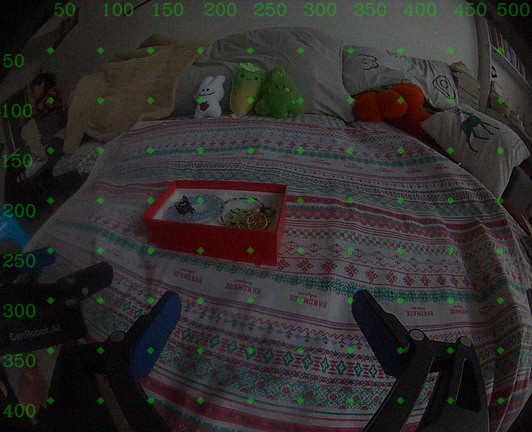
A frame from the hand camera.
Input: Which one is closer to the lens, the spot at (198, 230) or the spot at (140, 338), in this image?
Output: spot at (140, 338)
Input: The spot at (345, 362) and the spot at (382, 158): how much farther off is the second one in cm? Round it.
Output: 23
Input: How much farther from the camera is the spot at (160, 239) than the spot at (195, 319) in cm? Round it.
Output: 6
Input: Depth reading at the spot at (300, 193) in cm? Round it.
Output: 33
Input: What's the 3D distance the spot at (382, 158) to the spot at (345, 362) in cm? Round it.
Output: 41
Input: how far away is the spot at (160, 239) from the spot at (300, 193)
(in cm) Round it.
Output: 22
